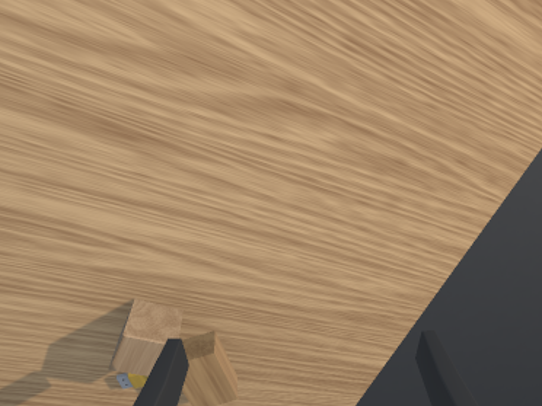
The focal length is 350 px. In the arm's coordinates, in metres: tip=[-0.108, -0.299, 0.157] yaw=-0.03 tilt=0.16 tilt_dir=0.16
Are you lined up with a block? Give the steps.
Block: at (209, 373)
Where the gripper would land: (273, 220)
Gap right in the picture ≈ -0.058 m
Gap up in the picture ≈ -0.113 m
Picture right, in the arm's axes = (cos(yaw), sin(yaw)) = (cos(-0.03), sin(-0.03)) = (1.000, -0.030)
Picture up, in the arm's axes = (-sin(yaw), cos(yaw)) = (0.030, 1.000)
Move = gap right * picture right + gap up * picture up = -0.058 * (1.000, -0.030) + (-0.113) * (0.030, 1.000) = (-0.061, -0.111) m
New position = tip + move = (-0.108, -0.299) + (-0.061, -0.111) = (-0.169, -0.410) m
Length of the move = sqrt((-0.061)^2 + (-0.111)^2) = 0.127 m
Lined up (within 0.02 m)? 0.127 >= 0.02, so no
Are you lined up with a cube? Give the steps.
Cube: at (144, 336)
Where the gripper would land: (273, 220)
Gap right in the picture ≈ -0.088 m
Gap up in the picture ≈ -0.056 m
Picture right, in the arm's axes = (cos(yaw), sin(yaw)) = (cos(-0.03), sin(-0.03)) = (1.000, -0.030)
Picture up, in the arm's axes = (-sin(yaw), cos(yaw)) = (0.030, 1.000)
Move = gap right * picture right + gap up * picture up = -0.088 * (1.000, -0.030) + (-0.056) * (0.030, 1.000) = (-0.090, -0.053) m
New position = tip + move = (-0.108, -0.299) + (-0.090, -0.053) = (-0.198, -0.352) m
Length of the move = sqrt((-0.090)^2 + (-0.053)^2) = 0.104 m
Lined up (within 0.02 m)? 0.104 >= 0.02, so no
